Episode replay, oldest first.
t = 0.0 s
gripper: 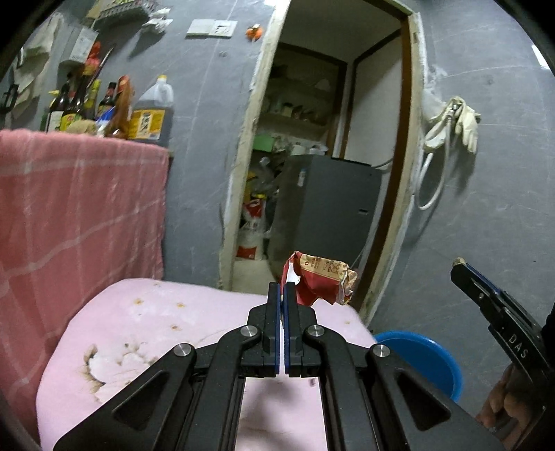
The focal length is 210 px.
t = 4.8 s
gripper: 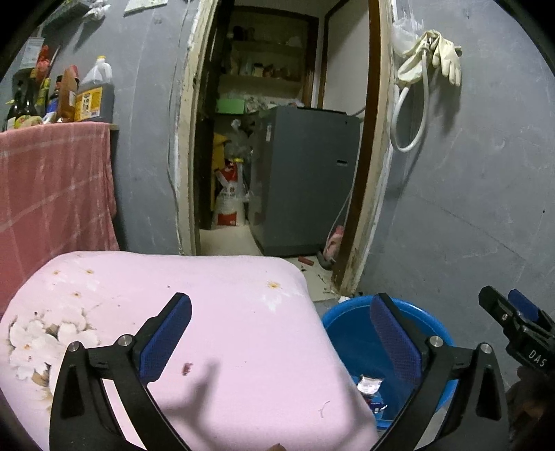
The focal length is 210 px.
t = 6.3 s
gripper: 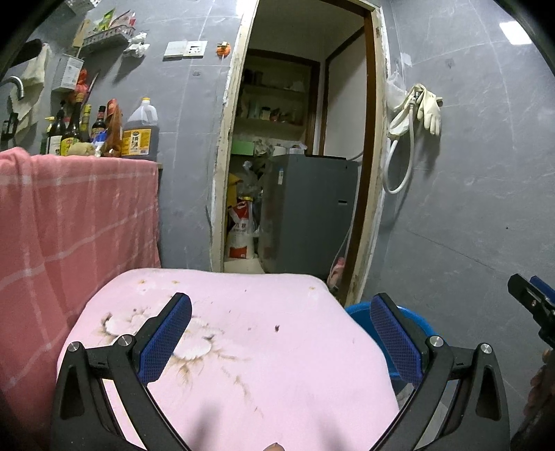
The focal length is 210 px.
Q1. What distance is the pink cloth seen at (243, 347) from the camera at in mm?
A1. 236 mm

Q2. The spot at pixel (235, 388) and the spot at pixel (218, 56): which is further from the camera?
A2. the spot at pixel (218, 56)

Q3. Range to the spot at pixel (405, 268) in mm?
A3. 870 mm

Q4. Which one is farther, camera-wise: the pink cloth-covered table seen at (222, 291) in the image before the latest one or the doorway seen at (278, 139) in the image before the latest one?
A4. the doorway

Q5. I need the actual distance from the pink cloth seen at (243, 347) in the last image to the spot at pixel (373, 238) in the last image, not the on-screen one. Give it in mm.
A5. 912 mm

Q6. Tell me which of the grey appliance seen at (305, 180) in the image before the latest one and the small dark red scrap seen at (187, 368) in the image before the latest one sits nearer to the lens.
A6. the small dark red scrap

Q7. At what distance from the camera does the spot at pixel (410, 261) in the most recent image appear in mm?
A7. 841 mm

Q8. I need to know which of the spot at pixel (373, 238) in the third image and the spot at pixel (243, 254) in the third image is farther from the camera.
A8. the spot at pixel (243, 254) in the third image

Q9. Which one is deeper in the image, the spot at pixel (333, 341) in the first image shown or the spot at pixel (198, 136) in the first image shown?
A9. the spot at pixel (198, 136) in the first image shown

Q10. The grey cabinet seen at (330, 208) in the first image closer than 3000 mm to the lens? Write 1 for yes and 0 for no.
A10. 1

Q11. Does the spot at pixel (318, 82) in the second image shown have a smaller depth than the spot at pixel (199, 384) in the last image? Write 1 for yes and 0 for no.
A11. 0

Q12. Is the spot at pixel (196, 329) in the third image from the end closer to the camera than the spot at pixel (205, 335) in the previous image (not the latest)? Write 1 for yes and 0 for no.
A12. 0

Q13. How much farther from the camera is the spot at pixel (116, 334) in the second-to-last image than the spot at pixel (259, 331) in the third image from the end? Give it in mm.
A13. 72 mm

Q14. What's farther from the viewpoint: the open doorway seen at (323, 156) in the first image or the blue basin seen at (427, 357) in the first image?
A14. the open doorway

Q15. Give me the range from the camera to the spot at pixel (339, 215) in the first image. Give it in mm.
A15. 1179 mm

